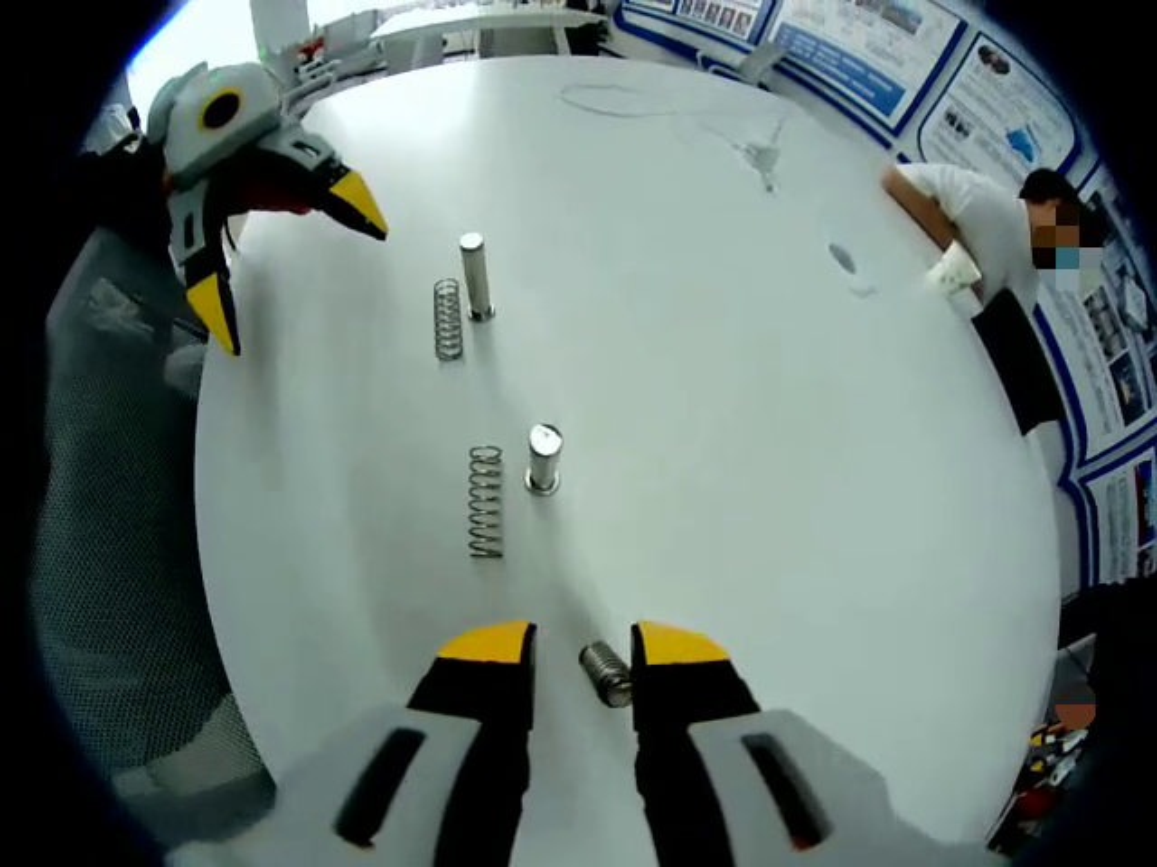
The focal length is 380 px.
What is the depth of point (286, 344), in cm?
18.9
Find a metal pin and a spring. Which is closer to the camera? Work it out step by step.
Metal pin: pixel (472, 244), depth: about 15.7 cm
Spring: pixel (483, 501), depth: about 17.8 cm
Comparison: 15.7 < 17.8
Closer to the camera: metal pin
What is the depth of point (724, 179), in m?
0.314
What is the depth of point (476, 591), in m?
0.164
